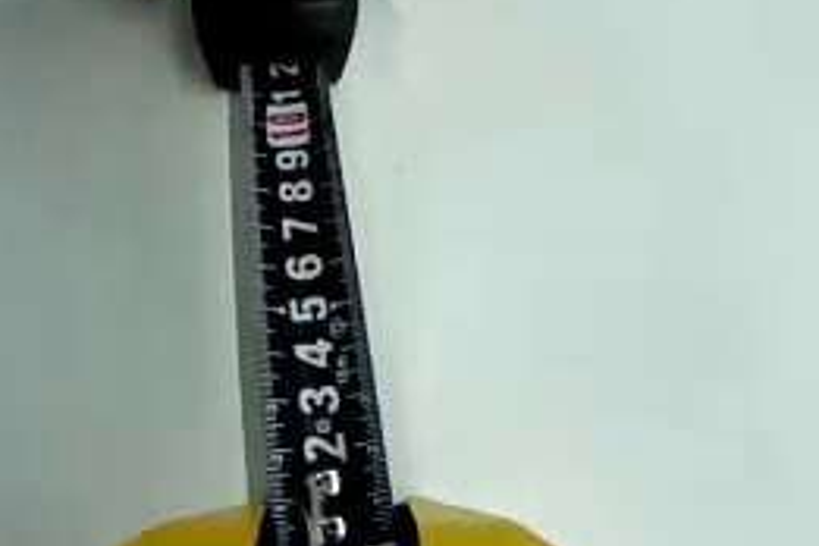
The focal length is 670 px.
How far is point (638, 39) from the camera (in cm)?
20.4
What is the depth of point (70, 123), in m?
0.18
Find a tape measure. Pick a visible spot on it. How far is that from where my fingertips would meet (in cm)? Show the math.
Where the fingertips would meet: at (335, 503), depth ≈ 12.5 cm
Tape measure: at (331, 500), depth ≈ 11.8 cm
Ahead = object depth - fingertip depth = 11.8 - 12.5 = -0.7 cm
Right of the fingertips ≈ -0.1 cm
Down from the fingertips ≈ -0.4 cm
Straight-line distance = sqrt(ahead^2 + right^2 + down^2) = sqrt((-0.7)^2 + (-0.1)^2 + (-0.4)^2) = 0.8 cm
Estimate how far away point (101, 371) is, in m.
0.14
